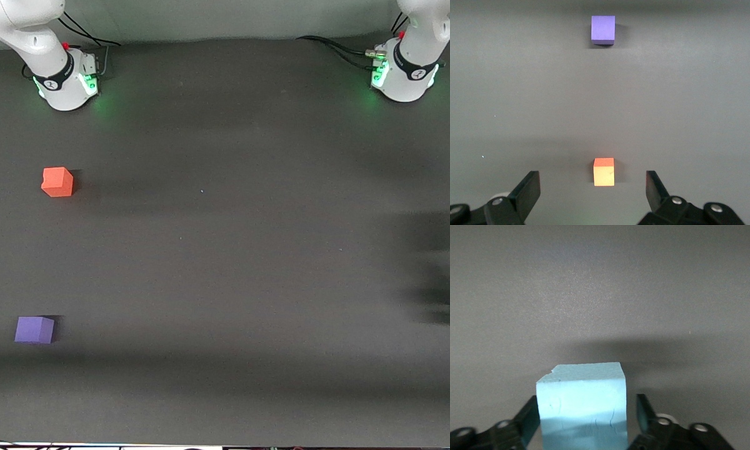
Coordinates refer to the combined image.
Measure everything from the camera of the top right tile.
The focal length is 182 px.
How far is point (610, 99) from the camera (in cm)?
55.7
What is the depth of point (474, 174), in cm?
61.9
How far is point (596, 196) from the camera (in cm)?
61.1
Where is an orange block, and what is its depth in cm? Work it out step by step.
Location: (603, 171)
Edges: (603, 158), (604, 186)
Size in pixels = √((604 - 603)² + (186 - 158)²) = 28 px
True size ≈ 8.3 cm
Distance = focal length · true size / size in pixels = 182 · 8.3 / 28 = 54.0 cm
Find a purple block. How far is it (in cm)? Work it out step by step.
Location: (603, 29)
Edges: (591, 30), (615, 30)
Size in pixels = 615 - 591 = 24 px
True size ≈ 6.3 cm
Distance = focal length · true size / size in pixels = 182 · 6.3 / 24 = 47.8 cm
